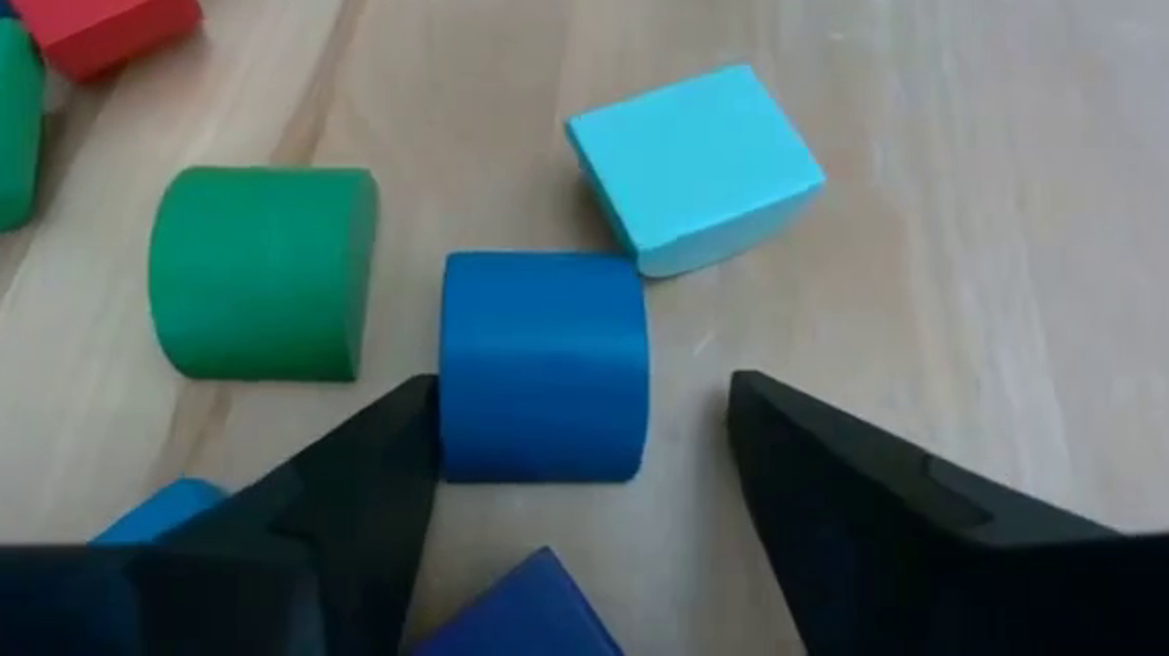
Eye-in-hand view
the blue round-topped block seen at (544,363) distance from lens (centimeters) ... 9.2
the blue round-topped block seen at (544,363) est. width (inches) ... 1.1
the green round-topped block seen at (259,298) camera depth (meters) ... 0.101
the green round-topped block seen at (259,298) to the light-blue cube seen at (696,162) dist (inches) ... 2.9
